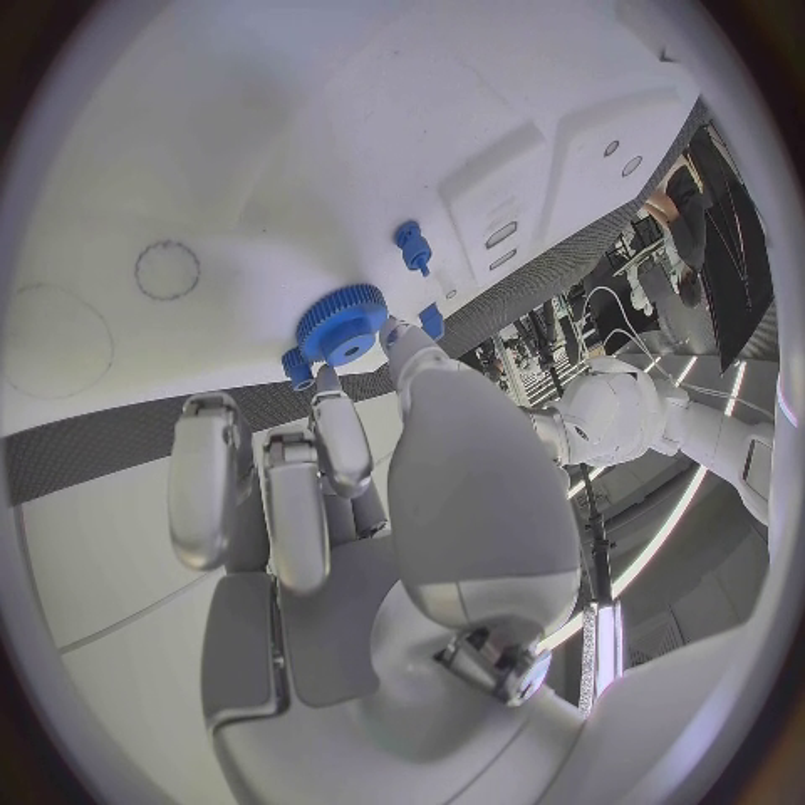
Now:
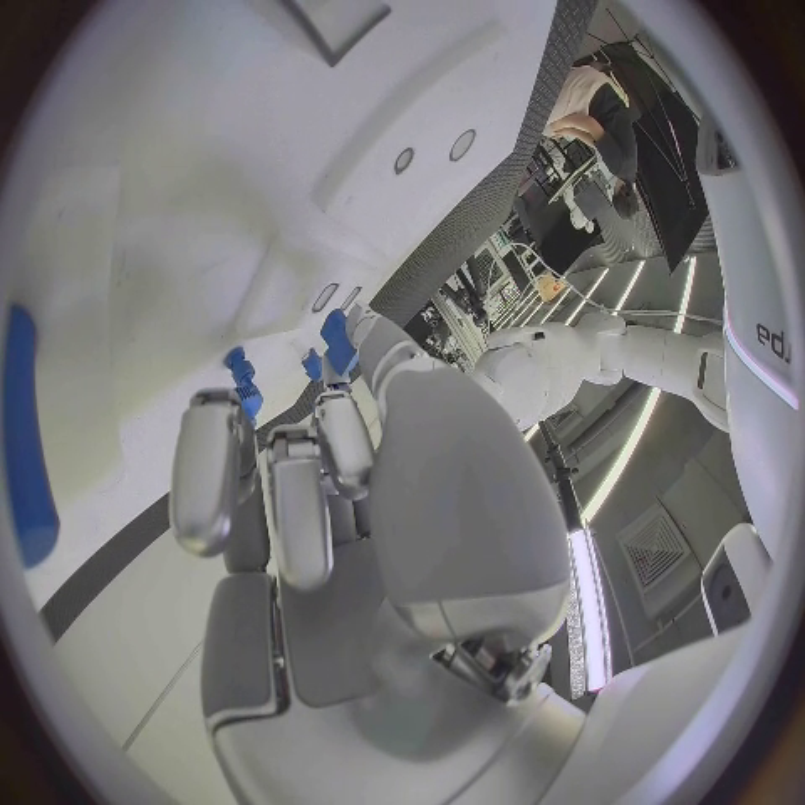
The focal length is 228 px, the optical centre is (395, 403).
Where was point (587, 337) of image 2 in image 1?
[663, 398]
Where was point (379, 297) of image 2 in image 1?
[495, 289]
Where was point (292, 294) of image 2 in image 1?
[498, 199]
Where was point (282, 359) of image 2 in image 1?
[417, 290]
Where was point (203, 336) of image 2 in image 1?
[425, 154]
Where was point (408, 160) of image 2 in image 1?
[609, 149]
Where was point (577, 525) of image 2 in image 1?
[607, 600]
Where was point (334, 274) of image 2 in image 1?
[520, 214]
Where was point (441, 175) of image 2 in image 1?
[608, 182]
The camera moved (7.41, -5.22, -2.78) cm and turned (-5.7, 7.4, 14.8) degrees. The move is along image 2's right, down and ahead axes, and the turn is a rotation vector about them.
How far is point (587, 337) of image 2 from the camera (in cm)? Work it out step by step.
Match in image 1: (663, 398)
Lens distortion: too large to triangulate
Depth ≈ 29.4 cm
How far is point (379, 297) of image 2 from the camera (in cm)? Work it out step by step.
Match in image 1: (495, 289)
Lens distortion: too large to triangulate
Depth ≈ 27.7 cm
